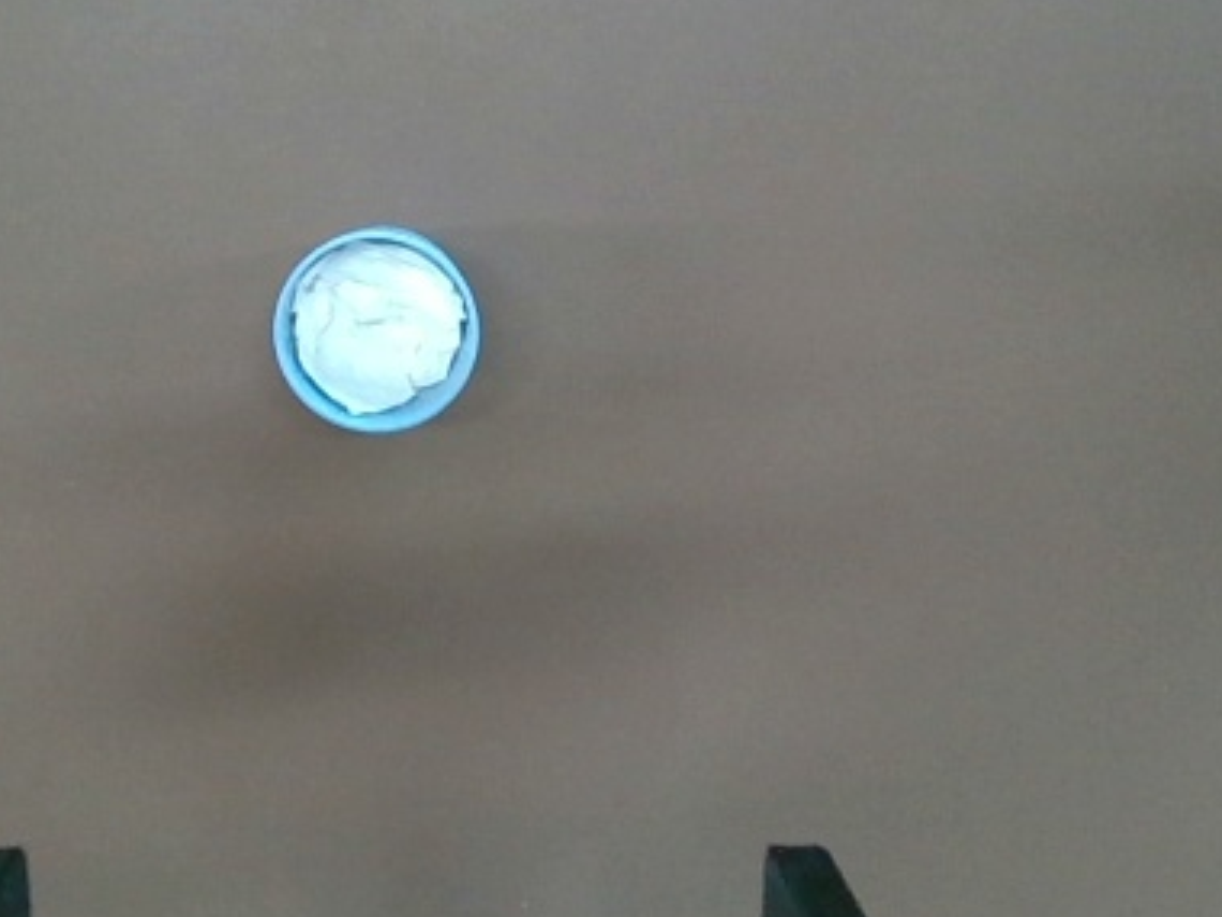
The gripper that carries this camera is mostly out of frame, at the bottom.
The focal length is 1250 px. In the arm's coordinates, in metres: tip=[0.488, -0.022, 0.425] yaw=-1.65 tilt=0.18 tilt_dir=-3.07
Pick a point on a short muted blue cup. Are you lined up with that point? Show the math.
Short muted blue cup: at (438, 397)
Where the gripper would land: (428, 324)
Error right in the image ~ 0.003 m
Error up in the image ~ -0.029 m
Image right, in the arm's axes = (cos(yaw), sin(yaw)) = (cos(-1.65), sin(-1.65)) = (-0.079, -0.997)
Image up, in the arm's axes = (-sin(yaw), cos(yaw)) = (0.997, -0.079)
Move = error right * image right + error up * image up = 0.003 * (-0.079, -0.997) + (-0.029) * (0.997, -0.079) = (-0.029, -0.001) m
Target = tip + move = (0.488, -0.022) + (-0.029, -0.001) = (0.459, -0.023) m
Distance to move = sqrt((-0.029)**2 + (-0.001)**2) = 0.029 m
Lined up (within 0.02 m)? 0.029 >= 0.02, so no
